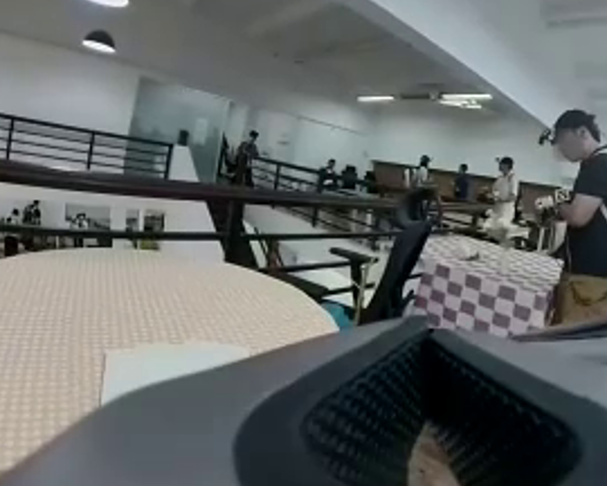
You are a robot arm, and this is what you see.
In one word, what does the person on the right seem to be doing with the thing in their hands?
Holding
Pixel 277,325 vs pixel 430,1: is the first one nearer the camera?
yes
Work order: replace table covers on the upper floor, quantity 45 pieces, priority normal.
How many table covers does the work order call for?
The work order calls for 45 pieces.
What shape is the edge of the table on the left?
The table on the left has a rounded, curved edge.
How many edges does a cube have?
A cube has 12 edges.
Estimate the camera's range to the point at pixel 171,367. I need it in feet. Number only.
2.4
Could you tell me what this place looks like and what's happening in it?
This is a bright indoor space with white walls, dark railings and several covered tables. A person in a dark cap stands on the right looking down at something in their hands, while other people are scattered in the background. Part of a dark gripper fills the bottom of the view.
